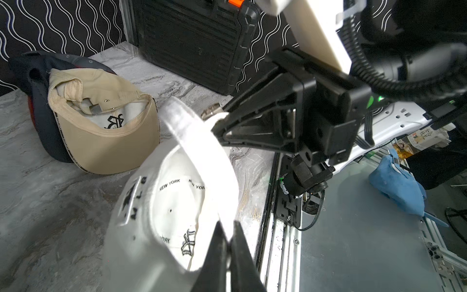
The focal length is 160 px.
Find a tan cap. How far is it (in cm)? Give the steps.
Position in the image: (107, 151)
Endpoints: (103, 70), (104, 174)
Span in pixels = sqrt((104 - 103)**2 + (174 - 70)**2) = 104 px
True span ~ 22.5 cm
Distance = focal length * true span / span in pixels = 160 * 22.5 / 104 = 34.6 cm
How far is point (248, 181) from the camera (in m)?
0.457
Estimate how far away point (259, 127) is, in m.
0.155
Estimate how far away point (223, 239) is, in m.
0.078
